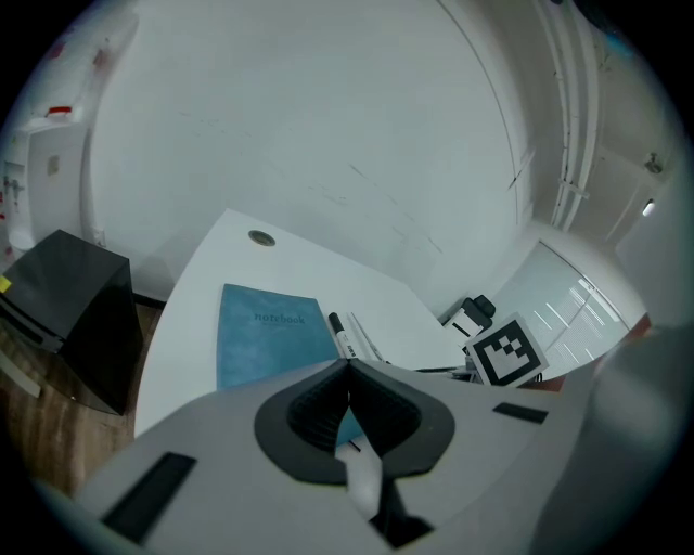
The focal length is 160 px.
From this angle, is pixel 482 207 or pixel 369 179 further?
pixel 482 207

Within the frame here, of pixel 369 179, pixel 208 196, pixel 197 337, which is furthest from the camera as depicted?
pixel 369 179

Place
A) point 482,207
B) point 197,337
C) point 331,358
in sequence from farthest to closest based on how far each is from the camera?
1. point 482,207
2. point 331,358
3. point 197,337

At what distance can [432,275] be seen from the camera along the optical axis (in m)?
1.338

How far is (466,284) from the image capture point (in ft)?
5.910

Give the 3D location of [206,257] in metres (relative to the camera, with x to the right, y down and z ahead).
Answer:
(-0.218, -0.033, 0.209)

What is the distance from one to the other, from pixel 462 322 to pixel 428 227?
77.0 centimetres

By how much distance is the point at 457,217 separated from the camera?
1009mm

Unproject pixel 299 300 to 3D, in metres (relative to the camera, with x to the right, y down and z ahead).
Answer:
(-0.075, 0.036, 0.257)

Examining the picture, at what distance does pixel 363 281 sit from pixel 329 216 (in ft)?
1.178

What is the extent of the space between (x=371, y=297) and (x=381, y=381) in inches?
15.49

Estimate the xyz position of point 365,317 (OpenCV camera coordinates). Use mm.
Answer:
(45, 87, 363)

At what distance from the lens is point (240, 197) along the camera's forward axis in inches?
20.26

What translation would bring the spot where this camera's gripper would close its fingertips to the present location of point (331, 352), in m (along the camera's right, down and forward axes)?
(-0.028, 0.047, 0.100)

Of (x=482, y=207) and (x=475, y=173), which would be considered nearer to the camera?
(x=475, y=173)

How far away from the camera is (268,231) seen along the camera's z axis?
0.406 meters

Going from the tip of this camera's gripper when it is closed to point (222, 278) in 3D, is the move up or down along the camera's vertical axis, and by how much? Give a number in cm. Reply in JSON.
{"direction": "up", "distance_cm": 5.4}

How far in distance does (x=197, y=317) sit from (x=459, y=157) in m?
1.247

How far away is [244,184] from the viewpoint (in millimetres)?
494

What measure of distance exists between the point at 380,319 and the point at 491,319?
8.378 feet

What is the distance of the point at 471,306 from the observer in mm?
1897

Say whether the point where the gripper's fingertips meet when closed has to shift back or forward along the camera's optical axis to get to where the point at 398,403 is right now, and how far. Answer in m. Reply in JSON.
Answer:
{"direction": "back", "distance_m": 0.051}

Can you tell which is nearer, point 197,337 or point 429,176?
point 197,337

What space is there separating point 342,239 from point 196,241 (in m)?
0.653

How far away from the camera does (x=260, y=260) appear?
292 millimetres

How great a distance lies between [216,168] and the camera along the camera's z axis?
1.372 ft

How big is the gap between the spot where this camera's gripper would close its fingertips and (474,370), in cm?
14.0
